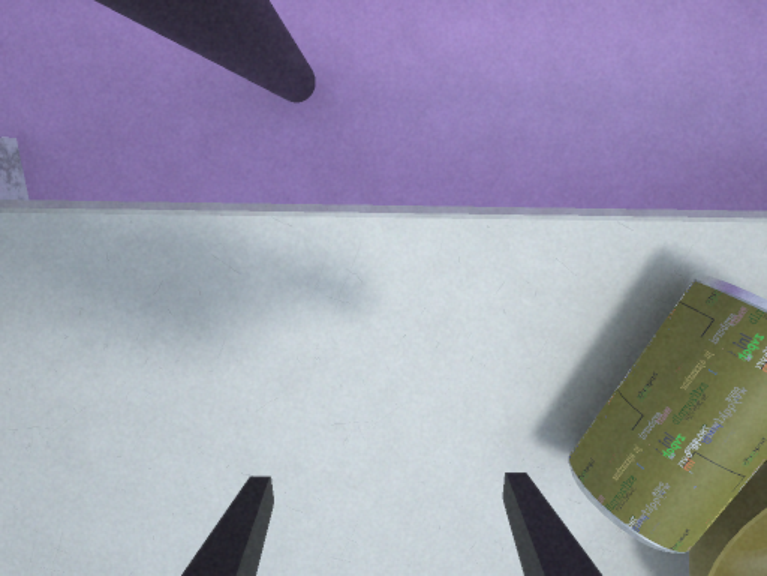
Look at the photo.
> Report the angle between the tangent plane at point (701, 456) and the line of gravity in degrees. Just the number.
66
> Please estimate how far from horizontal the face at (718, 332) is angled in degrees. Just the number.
65
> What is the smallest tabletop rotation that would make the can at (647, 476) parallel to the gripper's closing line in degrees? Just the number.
62
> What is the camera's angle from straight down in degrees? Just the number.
18
